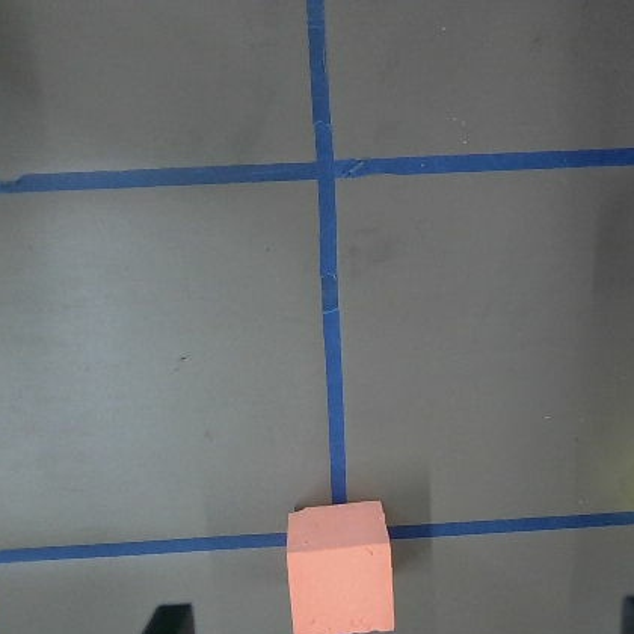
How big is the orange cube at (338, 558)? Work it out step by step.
Actual size: about 7.6 cm
Edges: (333, 506), (346, 632)
Size in the image = sqrt((346 - 333)^2 + (632 - 506)^2) = 127 px
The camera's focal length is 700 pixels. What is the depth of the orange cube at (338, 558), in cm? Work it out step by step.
Depth = focal length * actual size / size in the image = 700 * 7.6 / 127 = 41.9 cm
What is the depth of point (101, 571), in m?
0.470
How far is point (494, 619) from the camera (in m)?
0.495
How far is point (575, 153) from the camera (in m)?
0.413
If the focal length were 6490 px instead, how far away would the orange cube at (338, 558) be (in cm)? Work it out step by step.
Depth = focal length * actual size / size in the image = 6490 * 7.6 / 127 = 388.4 cm
